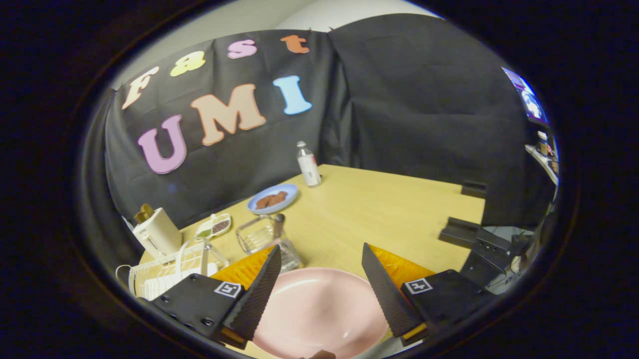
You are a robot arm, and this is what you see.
Relative to the camera, the spot at pixel (336,144) sits at a depth of 1.042 m.
The z-distance from the camera to the spot at pixel (211,94) is 0.609 m.
Of the spot at pixel (431,265) and the spot at pixel (220,135), the more remote from the camera is the spot at pixel (220,135).
As far as I can tell, the spot at pixel (370,83) is 0.863 m from the camera.
